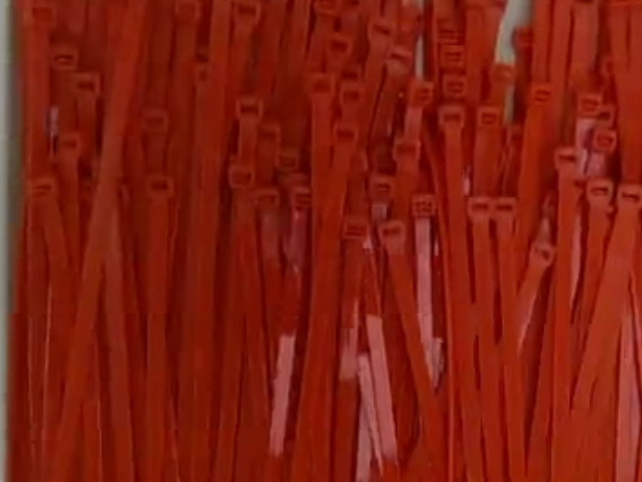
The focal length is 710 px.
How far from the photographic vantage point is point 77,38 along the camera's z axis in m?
0.24

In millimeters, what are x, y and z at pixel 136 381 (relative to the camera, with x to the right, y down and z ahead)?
(-64, 49, 250)

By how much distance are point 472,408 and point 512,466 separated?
0.089ft

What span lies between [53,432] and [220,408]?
5.6cm

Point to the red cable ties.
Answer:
(365,328)

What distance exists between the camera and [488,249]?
24.9 cm

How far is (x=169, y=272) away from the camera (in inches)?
9.71

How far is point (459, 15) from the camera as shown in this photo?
25.2 cm

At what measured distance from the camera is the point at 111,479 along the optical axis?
25.1 centimetres

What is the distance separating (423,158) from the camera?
249mm

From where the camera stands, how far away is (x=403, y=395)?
0.25 meters

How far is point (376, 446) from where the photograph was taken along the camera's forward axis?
0.25 metres

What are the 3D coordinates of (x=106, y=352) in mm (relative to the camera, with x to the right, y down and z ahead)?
(-73, 38, 248)

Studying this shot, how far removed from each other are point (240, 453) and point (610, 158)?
0.563 feet

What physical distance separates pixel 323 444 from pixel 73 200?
0.12 meters
